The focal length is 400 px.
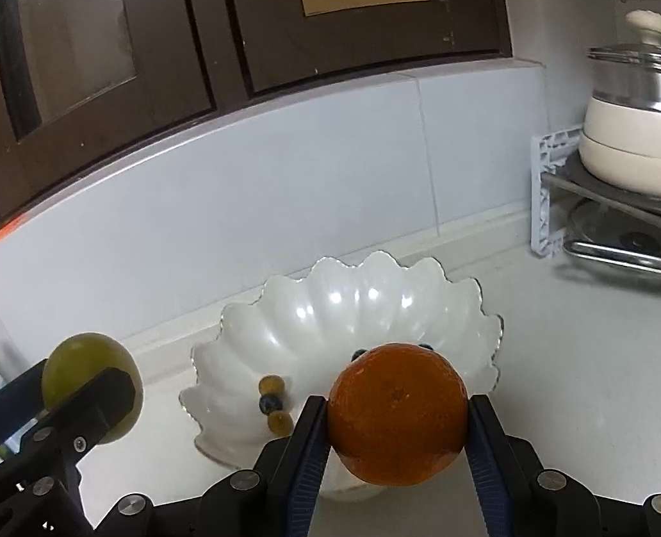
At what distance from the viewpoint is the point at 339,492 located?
0.695ft

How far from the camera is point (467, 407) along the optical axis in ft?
0.34

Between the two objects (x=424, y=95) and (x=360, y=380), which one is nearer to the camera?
(x=360, y=380)

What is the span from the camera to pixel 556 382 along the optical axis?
0.995 ft

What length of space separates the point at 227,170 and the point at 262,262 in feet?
0.38

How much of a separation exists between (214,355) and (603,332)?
40.1cm

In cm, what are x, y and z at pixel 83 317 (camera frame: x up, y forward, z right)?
(-5.3, 42.0, -31.1)

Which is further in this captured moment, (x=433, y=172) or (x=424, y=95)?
(x=433, y=172)

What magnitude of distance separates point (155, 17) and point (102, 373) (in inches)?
16.50

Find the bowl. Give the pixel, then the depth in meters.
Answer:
(328, 306), 0.439 meters

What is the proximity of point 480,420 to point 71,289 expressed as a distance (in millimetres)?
469

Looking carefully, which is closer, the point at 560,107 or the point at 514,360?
the point at 514,360

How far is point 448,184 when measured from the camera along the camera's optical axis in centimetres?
46.1

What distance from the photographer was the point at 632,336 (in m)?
0.31

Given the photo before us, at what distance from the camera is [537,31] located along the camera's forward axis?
39.7cm

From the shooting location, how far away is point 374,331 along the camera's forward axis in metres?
0.42

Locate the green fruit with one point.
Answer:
(88, 371)

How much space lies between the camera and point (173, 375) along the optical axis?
0.46 metres

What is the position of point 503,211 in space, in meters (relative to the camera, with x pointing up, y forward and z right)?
(0.080, 0.494, 0.231)
